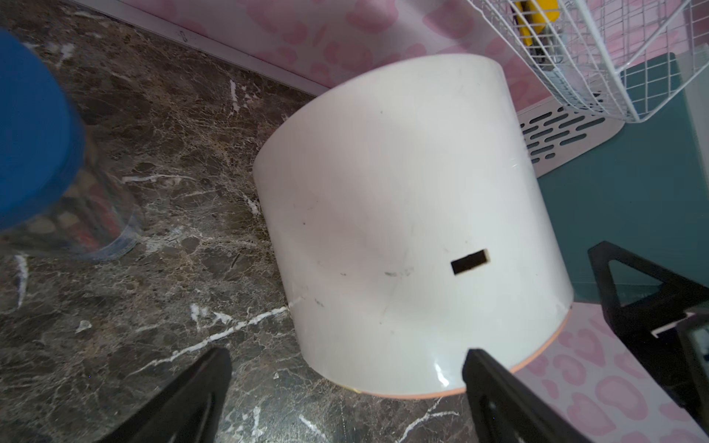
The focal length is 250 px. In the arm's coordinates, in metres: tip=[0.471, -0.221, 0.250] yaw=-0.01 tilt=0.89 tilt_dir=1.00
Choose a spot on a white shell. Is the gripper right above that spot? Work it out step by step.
White shell: pixel (403, 230)
Where the gripper would land: (234, 312)
Gap right in the image: about 0.043 m
Gap up in the image: about 0.055 m
Image right, in the arm's axes = (cos(yaw), sin(yaw)) = (cos(-0.01), sin(-0.01)) = (1.000, -0.010)
Image up, in the arm's axes = (-sin(yaw), cos(yaw)) = (0.010, 1.000)
Move = gap right * image right + gap up * image up = 0.043 * (1.000, -0.010) + 0.055 * (0.010, 1.000) = (0.044, 0.055) m
Target = tip + move = (0.471, -0.221) + (0.044, 0.055) = (0.515, -0.166) m
Length of the move = sqrt(0.044^2 + 0.055^2) = 0.070 m
Lined up (within 0.02 m)? 0.070 >= 0.02, so no
